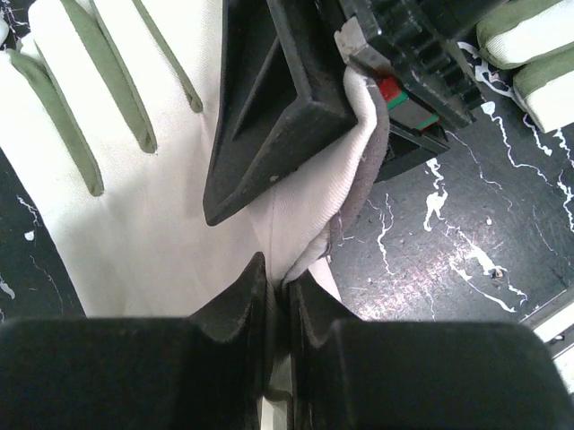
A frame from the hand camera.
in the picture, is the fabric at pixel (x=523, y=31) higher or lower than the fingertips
higher
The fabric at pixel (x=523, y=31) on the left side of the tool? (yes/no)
no
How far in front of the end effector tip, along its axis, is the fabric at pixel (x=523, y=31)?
about 3.8 inches
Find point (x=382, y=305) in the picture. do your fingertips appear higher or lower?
higher
